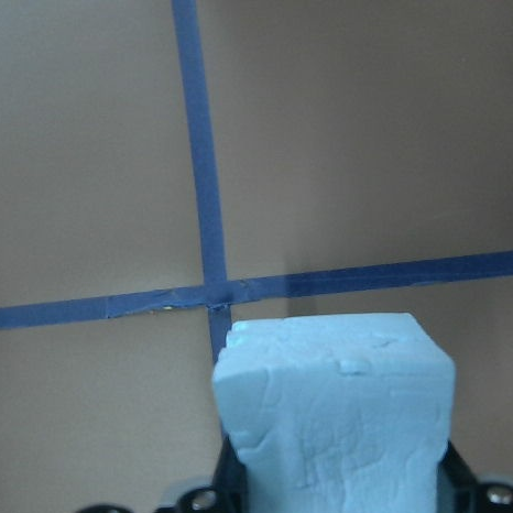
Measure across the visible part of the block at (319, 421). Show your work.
Real size ≈ 5.7 cm
Opposite edges: (222, 421), (449, 421)
Size in pixels = 449 − 222 = 227 px
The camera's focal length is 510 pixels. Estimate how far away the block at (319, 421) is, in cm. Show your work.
Distance from the camera = focal length × real size / size in pixels = 510 × 5.7 / 227 = 12.8 cm
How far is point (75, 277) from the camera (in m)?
0.225
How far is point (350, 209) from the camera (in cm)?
21.2
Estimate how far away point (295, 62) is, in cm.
21.2
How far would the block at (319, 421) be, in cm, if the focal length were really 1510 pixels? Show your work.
Distance from the camera = focal length × real size / size in pixels = 1510 × 5.7 / 227 = 37.9 cm
